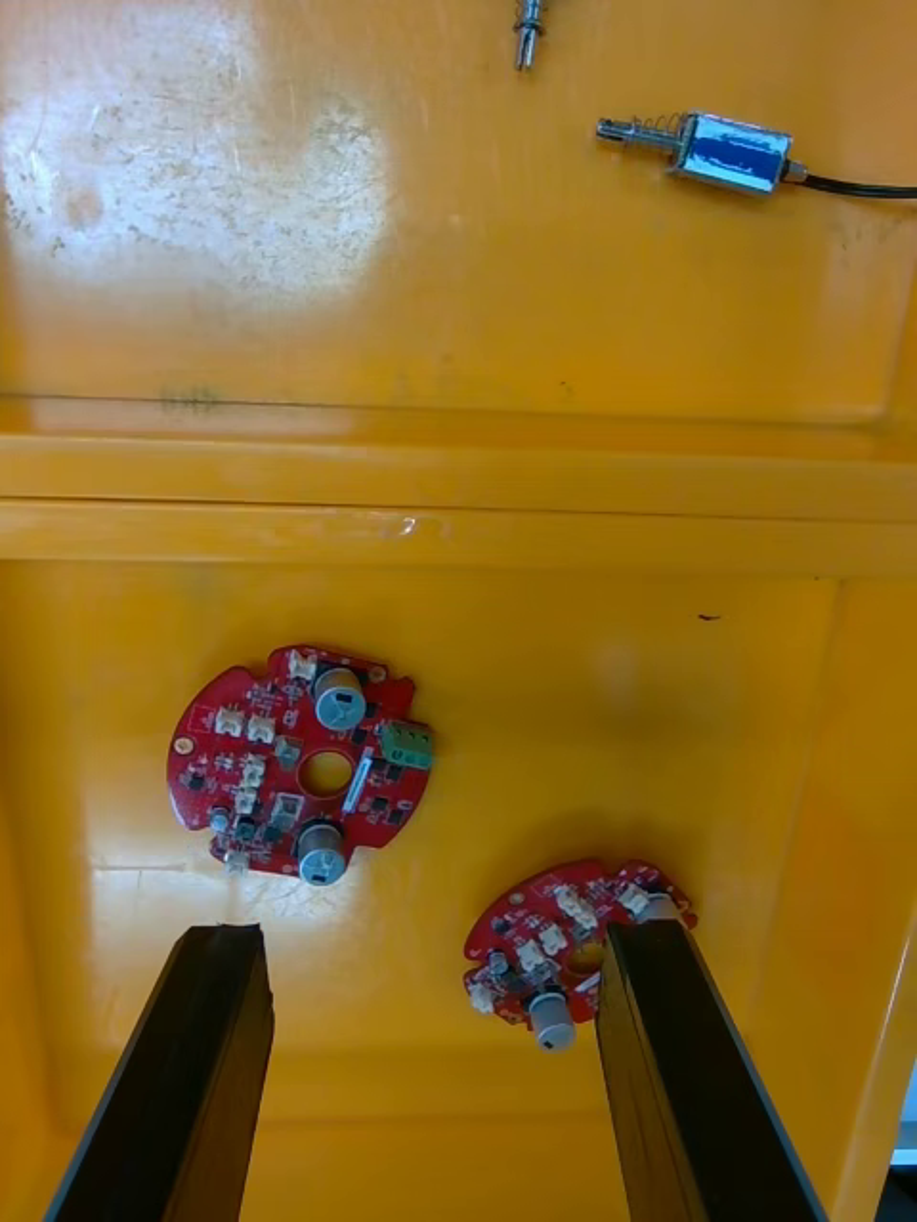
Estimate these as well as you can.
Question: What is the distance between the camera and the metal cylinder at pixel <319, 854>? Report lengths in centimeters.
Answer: 26.2 centimeters

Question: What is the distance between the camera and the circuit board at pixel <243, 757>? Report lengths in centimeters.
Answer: 25.7 centimeters

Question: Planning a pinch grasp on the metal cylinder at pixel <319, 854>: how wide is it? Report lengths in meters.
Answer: 0.016 meters

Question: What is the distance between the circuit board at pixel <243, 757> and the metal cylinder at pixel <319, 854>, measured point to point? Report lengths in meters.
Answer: 0.044 meters

